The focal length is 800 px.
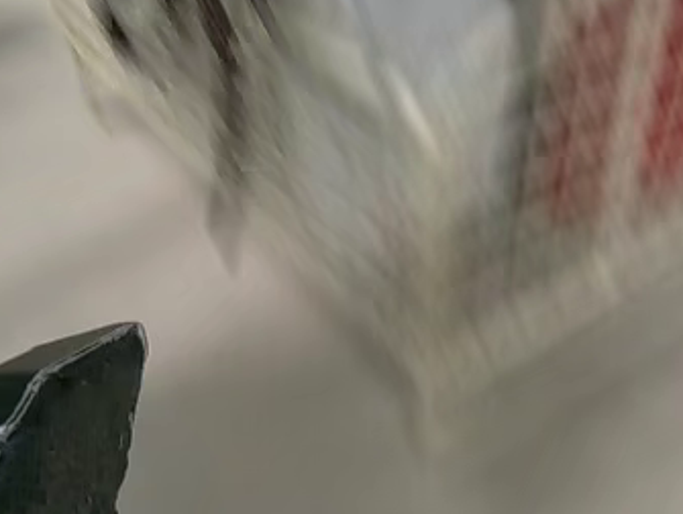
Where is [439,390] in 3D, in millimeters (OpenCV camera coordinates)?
(27, 37, 218)

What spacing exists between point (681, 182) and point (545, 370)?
0.216 ft

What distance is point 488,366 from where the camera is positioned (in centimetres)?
22.2

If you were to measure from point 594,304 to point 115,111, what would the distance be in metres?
0.223

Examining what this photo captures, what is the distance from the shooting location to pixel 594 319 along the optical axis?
23.5 centimetres

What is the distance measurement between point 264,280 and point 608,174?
0.371 ft

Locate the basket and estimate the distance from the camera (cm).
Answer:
(575, 172), 19.1 cm

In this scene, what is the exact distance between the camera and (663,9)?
0.176 metres

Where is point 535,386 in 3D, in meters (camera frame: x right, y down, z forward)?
(0.052, 0.035, 0.215)

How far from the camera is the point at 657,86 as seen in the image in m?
0.191

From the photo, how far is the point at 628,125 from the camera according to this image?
0.193 m

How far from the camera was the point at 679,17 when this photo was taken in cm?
18.1

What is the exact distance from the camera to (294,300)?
25.0 cm

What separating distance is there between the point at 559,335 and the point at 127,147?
192 millimetres

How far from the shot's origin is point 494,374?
22.1cm
